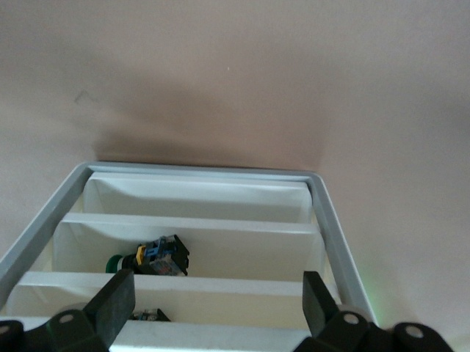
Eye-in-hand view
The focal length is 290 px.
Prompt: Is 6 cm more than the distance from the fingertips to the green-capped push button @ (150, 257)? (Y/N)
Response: N

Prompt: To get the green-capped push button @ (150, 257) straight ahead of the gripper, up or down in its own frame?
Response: down

